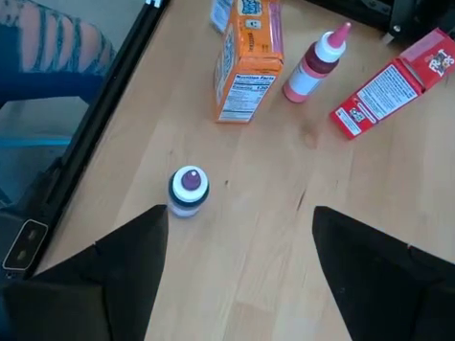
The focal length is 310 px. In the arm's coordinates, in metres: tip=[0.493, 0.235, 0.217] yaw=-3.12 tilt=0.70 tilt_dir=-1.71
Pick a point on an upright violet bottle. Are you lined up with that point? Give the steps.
Upright violet bottle: pixel (189, 189)
Going straight down, the gripper lands at: (197, 255)
Offset right in the picture ≈ -0.015 m
Offset up in the picture ≈ 0.043 m
Picture right, in the arm's axes = (cos(yaw), sin(yaw)) = (cos(-3.12), sin(-3.12)) = (-1.000, -0.022)
Picture up, in the arm's axes = (-sin(yaw), cos(yaw)) = (0.022, -1.000)
Move = offset right × picture right + offset up × picture up = -0.015 × (-1.000, -0.022) + 0.043 × (0.022, -1.000) = (0.016, -0.043) m
Goal = tip + move = (0.493, 0.235) + (0.016, -0.043) = (0.509, 0.192) m
Length of the move = √(0.016² + (-0.043)²) = 0.046 m
Lined up (within 0.02 m)? 0.046 ≥ 0.02, so no
